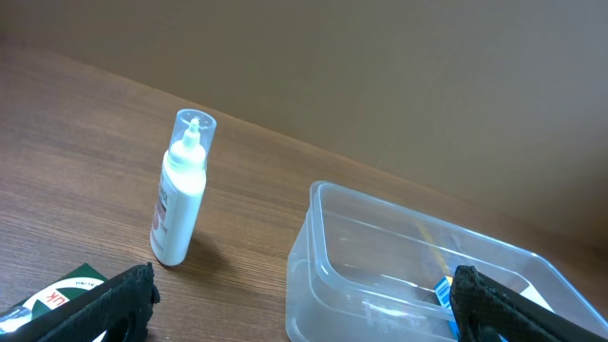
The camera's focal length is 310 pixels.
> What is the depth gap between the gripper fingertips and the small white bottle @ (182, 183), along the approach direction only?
Close to 136 mm.
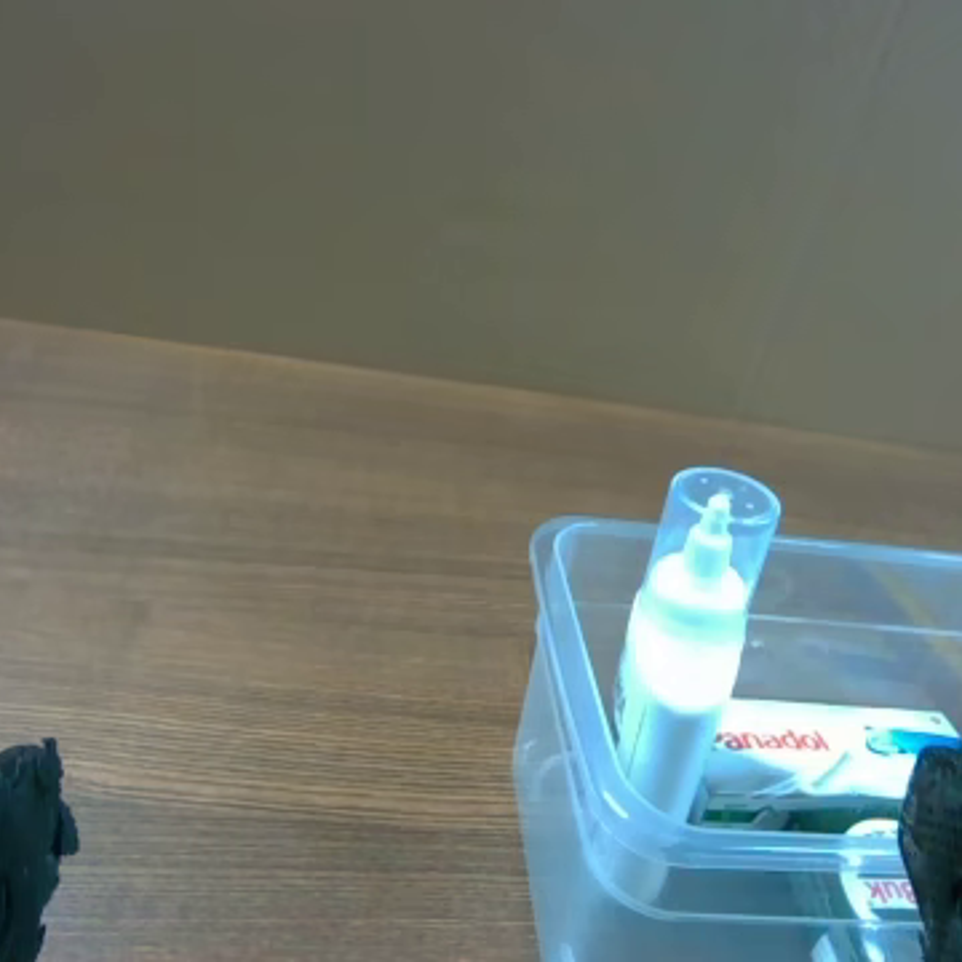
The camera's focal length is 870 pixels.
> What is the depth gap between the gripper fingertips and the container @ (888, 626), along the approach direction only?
Close to 206 mm.
